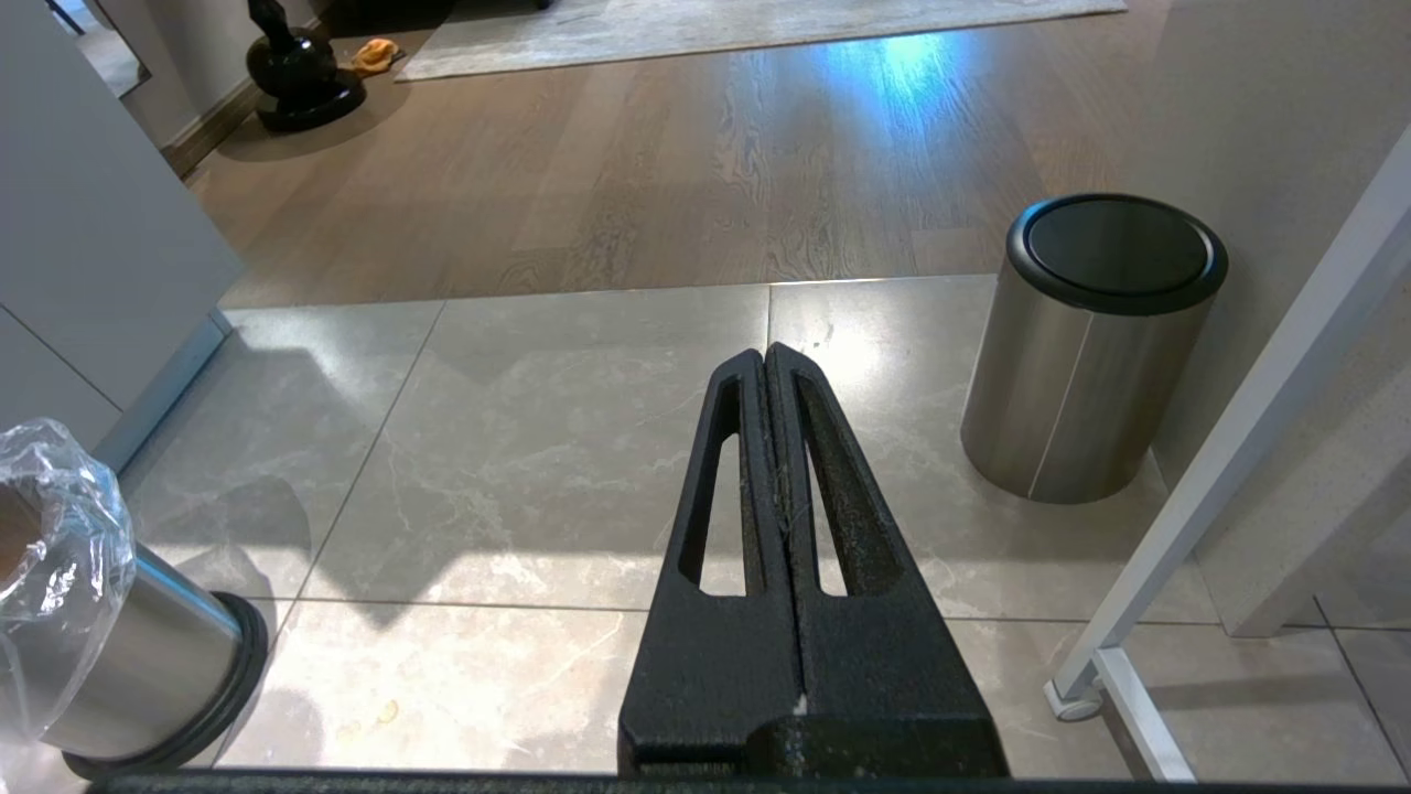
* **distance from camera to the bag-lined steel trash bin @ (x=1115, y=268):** 27.8 in
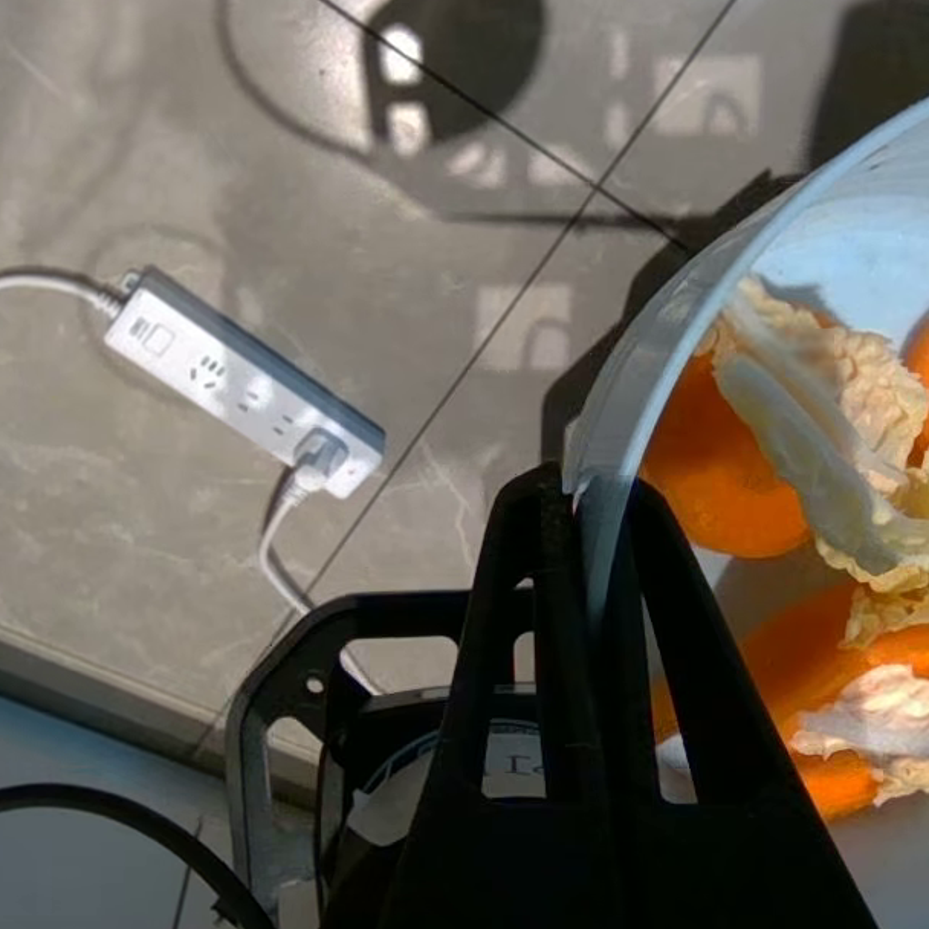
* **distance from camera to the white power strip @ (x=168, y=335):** 26.8 in
